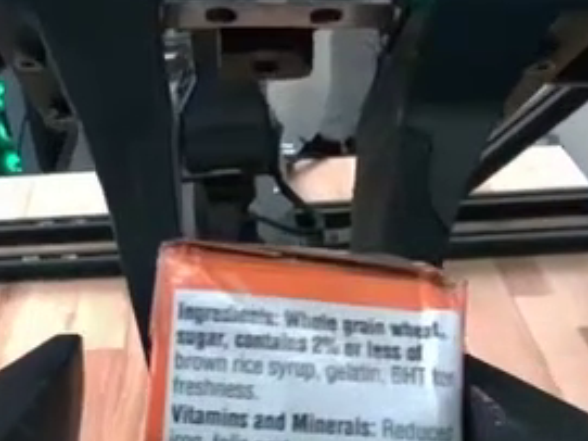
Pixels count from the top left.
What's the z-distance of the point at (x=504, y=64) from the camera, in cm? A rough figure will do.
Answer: Roughly 12 cm from the viewpoint.
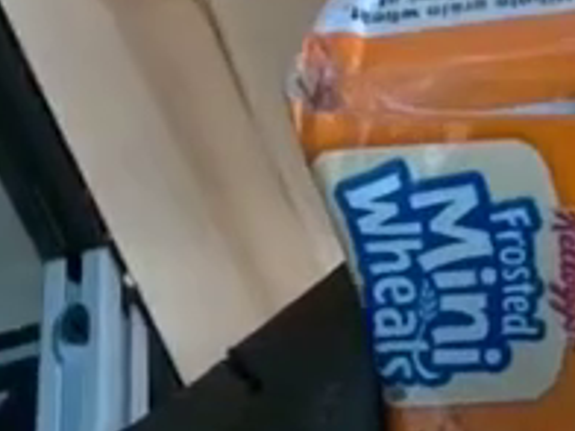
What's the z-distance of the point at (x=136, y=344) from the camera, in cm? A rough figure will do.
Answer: Roughly 27 cm from the viewpoint.
